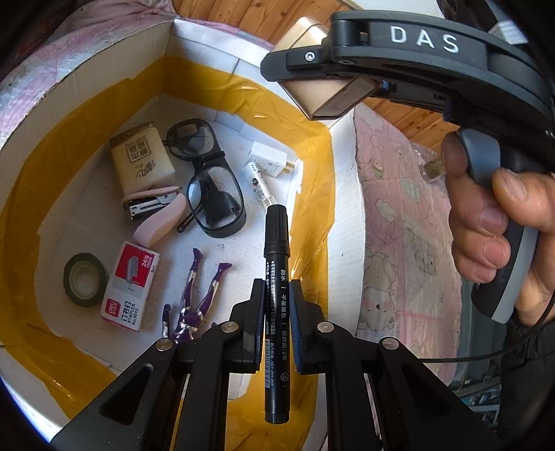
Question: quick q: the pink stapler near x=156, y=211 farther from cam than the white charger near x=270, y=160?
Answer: nope

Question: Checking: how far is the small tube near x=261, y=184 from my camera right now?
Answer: 23 cm

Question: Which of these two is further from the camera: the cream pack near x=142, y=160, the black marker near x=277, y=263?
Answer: the cream pack

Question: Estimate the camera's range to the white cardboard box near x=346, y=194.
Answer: 16 cm

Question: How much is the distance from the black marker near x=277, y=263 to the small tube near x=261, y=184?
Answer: 13 cm

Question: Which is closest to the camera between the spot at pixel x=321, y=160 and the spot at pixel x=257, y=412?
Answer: the spot at pixel x=257, y=412

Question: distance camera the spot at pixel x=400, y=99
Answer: 11 cm

